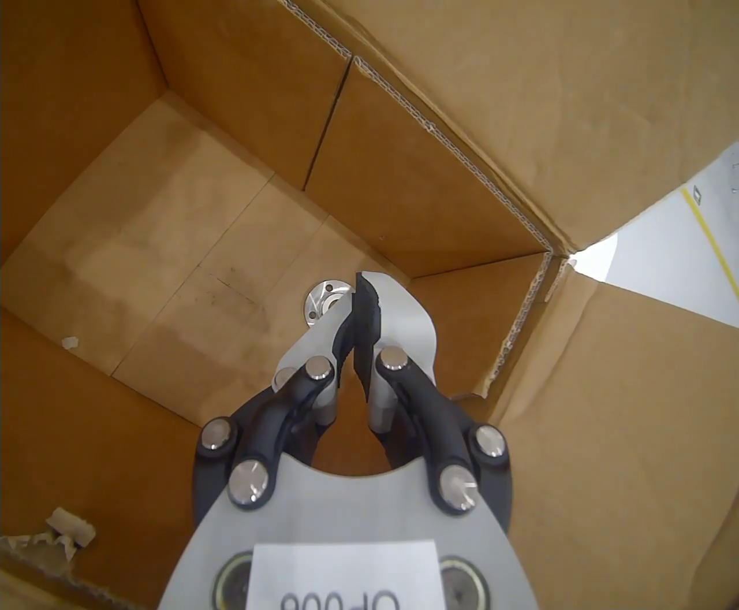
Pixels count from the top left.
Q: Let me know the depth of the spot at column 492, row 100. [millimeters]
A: 120 mm.
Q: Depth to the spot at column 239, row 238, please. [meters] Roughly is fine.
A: Roughly 0.25 m.
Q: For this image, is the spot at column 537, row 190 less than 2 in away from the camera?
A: No
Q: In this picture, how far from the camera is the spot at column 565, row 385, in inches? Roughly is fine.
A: Maybe 5 in.
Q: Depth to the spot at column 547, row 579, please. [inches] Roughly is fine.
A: It's 4 in away.
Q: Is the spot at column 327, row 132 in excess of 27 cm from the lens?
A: No
